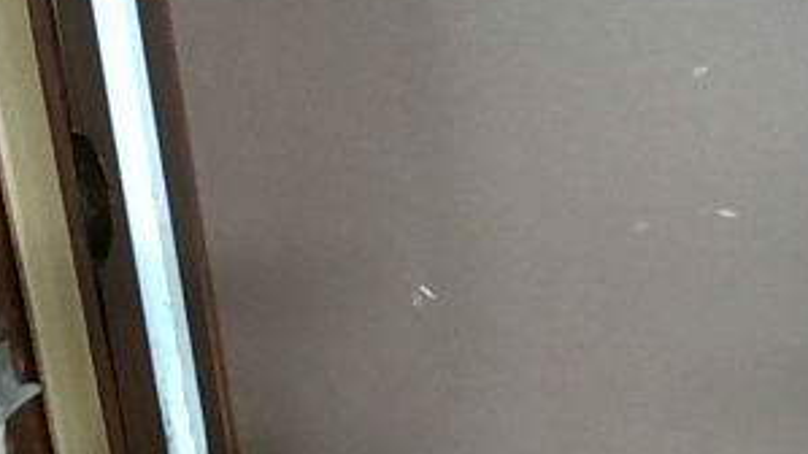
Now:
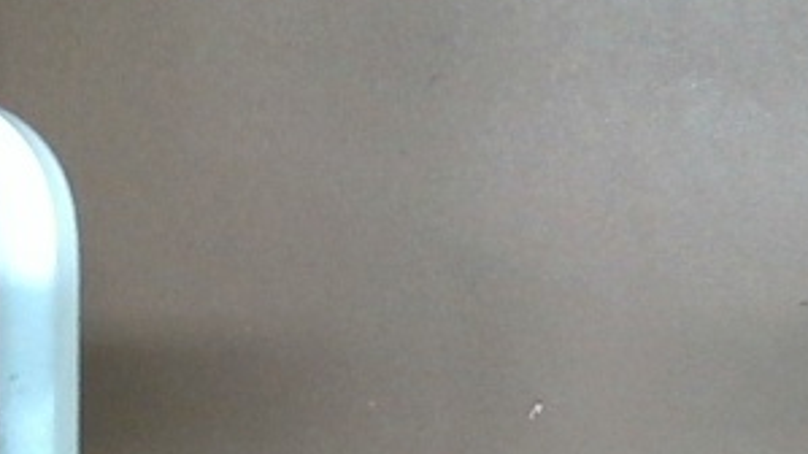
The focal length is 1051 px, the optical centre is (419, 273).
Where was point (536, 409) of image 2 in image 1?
[705, 65]
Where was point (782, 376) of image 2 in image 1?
out of view
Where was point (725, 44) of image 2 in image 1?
out of view
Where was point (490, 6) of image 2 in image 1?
out of view
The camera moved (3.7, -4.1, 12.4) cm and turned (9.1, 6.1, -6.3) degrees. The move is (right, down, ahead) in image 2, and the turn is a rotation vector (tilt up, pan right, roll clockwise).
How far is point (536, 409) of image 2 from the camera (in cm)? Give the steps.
Match in image 1: (705, 65)
Lens distortion: small
Without the rotation = (705, 65) rotated by (-9.1, -6.1, 6.3) degrees = (595, 262)
Shift in y = 262 - 409 = -147 px
Pixels from centre = 262 - 273 = -11 px
Depth = (focal length × move down - pixels from centre × move ahead) / shift = (1051 × (-4.1) - (-11) × 12.4) / (-147) = (-4309.1 - (-136.4)) / (-147) = -4172.7 / (-147) = 28.4 cm
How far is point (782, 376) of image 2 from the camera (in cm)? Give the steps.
Match in image 1: out of view, so can't triangulate
Depth ≈ 27.6 cm
